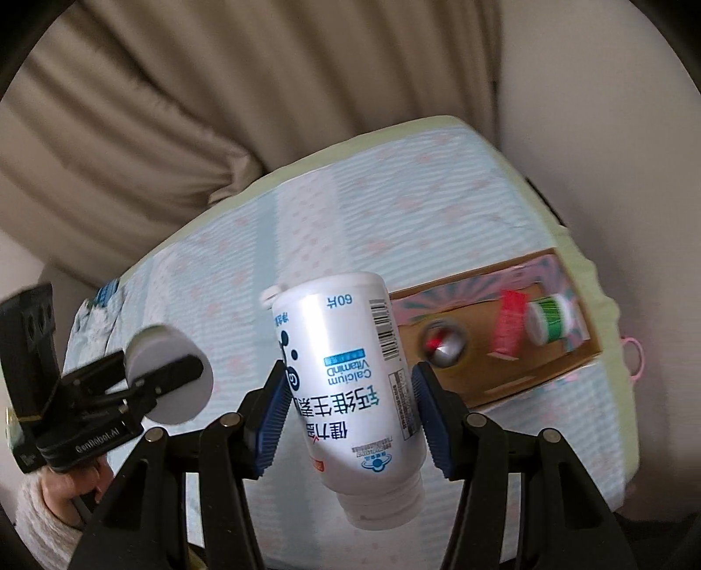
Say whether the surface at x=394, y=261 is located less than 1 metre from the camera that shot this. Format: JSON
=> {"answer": true}
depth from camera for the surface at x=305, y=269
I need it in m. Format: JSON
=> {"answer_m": 0.578}
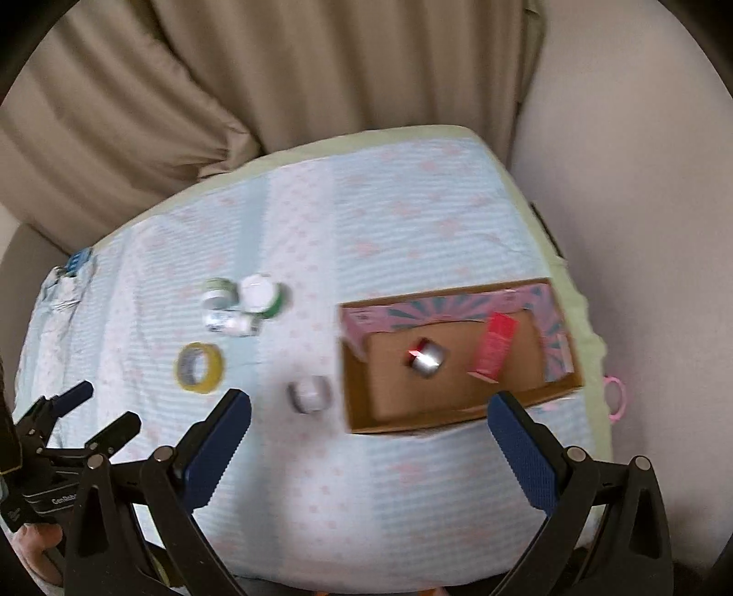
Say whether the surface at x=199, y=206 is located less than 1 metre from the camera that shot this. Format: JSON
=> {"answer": true}
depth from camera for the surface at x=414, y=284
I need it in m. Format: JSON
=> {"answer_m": 0.496}
